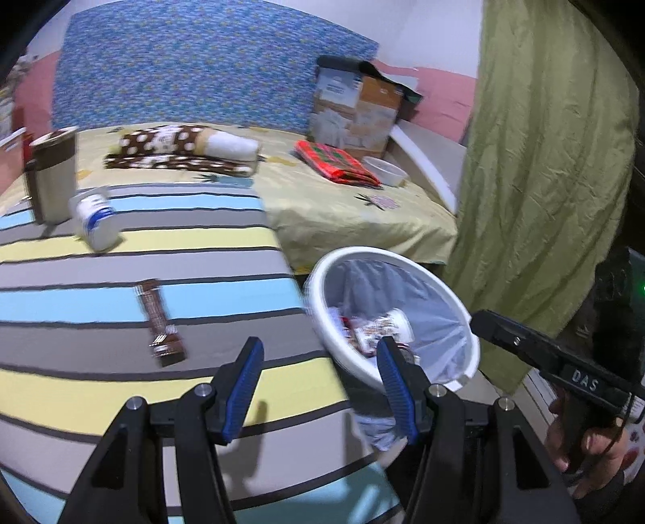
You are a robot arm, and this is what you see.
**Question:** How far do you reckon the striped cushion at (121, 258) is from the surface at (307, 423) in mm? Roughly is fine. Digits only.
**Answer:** 259

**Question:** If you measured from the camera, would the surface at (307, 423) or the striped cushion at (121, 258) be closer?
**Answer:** surface at (307, 423)

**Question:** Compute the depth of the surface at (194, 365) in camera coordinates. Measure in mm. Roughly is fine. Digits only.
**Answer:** 169

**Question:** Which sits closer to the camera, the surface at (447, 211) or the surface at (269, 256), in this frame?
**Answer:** surface at (269, 256)

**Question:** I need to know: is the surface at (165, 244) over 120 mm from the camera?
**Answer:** Yep

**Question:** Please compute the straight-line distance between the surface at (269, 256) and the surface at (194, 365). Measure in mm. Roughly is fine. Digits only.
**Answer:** 165

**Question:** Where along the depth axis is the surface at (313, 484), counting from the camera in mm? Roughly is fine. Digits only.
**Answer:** 127

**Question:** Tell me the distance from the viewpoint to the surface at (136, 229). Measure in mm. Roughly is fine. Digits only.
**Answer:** 259

